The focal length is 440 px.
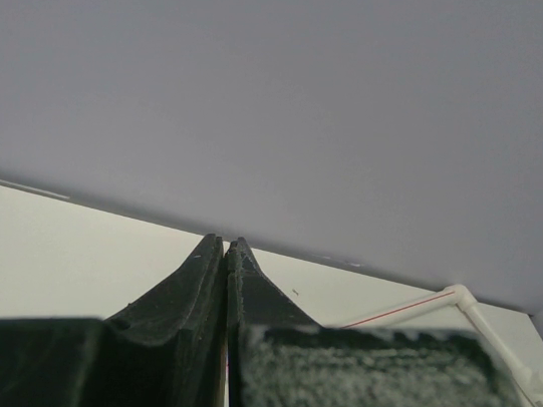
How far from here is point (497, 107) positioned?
0.586 meters

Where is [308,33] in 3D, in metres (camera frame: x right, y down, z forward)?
(0.040, -0.190, 0.485)

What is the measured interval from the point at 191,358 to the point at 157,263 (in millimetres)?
569

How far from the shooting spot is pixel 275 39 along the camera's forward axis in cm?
48.6

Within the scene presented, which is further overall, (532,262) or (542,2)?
(532,262)

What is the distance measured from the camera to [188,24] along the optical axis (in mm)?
464

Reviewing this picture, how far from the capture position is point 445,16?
1.603ft

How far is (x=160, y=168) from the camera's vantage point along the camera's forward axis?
60.4 cm

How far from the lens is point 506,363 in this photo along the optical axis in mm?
807

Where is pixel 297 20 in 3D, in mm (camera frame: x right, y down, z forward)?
(28, -200, 474)

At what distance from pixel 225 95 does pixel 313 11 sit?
0.465ft

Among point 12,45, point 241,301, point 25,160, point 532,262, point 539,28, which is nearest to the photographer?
point 241,301

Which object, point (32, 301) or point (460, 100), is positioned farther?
point (460, 100)

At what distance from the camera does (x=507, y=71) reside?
0.547 metres

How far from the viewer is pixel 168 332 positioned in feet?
0.223

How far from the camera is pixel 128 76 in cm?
49.9

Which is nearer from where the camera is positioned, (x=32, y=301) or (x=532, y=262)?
(x=32, y=301)

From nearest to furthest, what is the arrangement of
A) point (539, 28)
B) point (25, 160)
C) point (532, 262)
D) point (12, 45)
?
point (12, 45)
point (539, 28)
point (25, 160)
point (532, 262)

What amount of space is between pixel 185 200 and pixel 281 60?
0.260 m

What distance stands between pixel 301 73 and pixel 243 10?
0.103 metres

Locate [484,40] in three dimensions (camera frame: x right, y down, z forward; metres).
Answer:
(0.245, -0.189, 0.514)

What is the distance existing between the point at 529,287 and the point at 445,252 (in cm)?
25.1

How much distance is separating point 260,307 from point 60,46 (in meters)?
0.487
